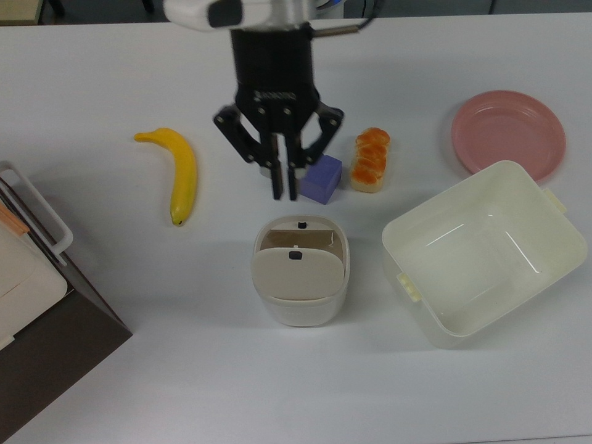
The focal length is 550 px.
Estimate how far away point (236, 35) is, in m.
0.497
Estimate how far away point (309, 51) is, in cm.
51.2
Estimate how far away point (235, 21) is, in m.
0.453
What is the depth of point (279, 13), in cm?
46.5
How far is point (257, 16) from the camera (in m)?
0.460
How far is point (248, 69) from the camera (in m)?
0.498
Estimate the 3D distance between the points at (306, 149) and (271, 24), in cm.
13.4
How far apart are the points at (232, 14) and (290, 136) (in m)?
0.132
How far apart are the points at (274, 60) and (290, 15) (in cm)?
4.2
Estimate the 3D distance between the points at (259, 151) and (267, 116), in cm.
4.5
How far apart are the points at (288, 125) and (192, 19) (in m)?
0.137
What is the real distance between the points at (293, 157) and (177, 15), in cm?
17.2
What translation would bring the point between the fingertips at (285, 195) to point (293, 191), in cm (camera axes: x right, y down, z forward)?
1.0, -0.3, -1.6
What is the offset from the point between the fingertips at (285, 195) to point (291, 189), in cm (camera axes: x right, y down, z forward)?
0.8, -0.6, -1.7
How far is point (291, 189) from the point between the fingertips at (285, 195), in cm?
2.0
